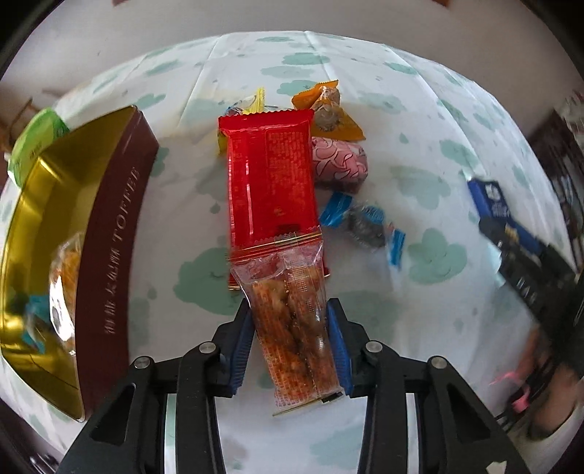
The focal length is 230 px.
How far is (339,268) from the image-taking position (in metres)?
0.143

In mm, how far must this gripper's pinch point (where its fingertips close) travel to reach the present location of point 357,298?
43

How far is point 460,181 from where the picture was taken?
0.179 meters

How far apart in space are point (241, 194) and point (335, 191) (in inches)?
2.75

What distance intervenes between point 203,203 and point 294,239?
3.05 inches

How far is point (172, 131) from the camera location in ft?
0.580

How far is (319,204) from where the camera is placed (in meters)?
0.157

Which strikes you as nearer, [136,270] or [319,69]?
[136,270]

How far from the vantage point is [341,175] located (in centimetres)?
14.5

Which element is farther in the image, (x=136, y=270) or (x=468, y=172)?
(x=468, y=172)

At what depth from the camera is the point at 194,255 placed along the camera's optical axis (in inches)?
5.50

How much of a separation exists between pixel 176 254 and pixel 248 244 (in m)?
0.057

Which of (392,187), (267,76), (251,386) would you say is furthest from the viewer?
(267,76)

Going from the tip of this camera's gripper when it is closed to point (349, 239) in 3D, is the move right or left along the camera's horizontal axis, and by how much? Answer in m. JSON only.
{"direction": "right", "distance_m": 0.040}

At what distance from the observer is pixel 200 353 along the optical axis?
72 mm

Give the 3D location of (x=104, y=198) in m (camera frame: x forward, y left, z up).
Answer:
(0.102, 0.116, 0.031)

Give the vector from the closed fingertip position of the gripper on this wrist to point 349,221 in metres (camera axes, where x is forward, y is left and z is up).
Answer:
(0.000, -0.035, 0.051)

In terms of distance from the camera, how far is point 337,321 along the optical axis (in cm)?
9.2

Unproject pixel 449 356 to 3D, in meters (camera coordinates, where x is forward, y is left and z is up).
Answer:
(0.124, -0.120, -0.083)

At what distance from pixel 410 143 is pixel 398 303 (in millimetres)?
161

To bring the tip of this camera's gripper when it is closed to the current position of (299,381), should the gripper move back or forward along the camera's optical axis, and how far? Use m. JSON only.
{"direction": "back", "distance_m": 0.035}

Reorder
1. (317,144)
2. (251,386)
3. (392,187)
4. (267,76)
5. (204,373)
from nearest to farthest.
(204,373)
(251,386)
(317,144)
(392,187)
(267,76)

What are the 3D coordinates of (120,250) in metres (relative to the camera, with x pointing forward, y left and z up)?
(0.121, 0.116, -0.002)

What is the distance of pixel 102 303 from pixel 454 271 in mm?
253

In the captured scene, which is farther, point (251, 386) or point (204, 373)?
point (251, 386)

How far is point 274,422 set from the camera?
0.353ft

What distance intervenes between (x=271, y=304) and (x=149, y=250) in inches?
4.00
